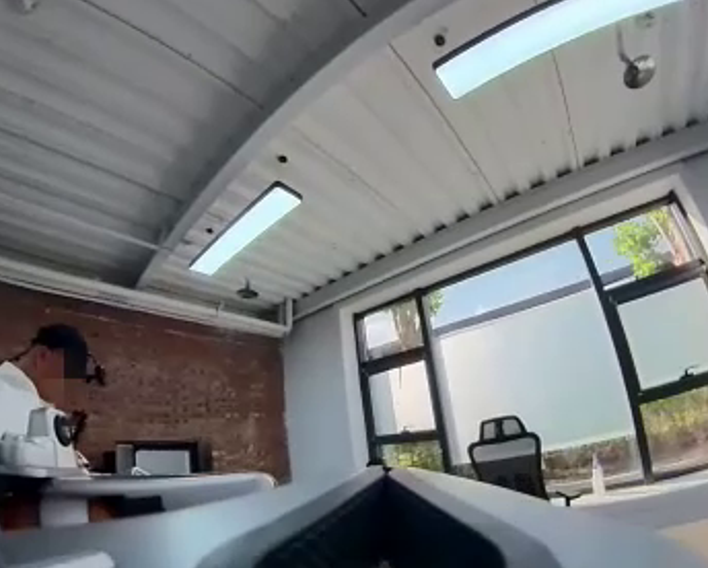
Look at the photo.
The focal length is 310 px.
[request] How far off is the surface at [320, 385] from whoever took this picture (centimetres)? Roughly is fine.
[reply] About 343 centimetres
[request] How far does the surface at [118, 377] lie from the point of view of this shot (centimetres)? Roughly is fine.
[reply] About 251 centimetres
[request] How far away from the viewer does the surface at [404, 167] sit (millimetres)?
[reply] About 2094 millimetres
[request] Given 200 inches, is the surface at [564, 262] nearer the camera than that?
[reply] Yes
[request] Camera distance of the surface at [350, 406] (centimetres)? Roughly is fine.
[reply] About 311 centimetres
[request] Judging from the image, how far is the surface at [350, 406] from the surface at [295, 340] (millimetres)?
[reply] About 1233 millimetres
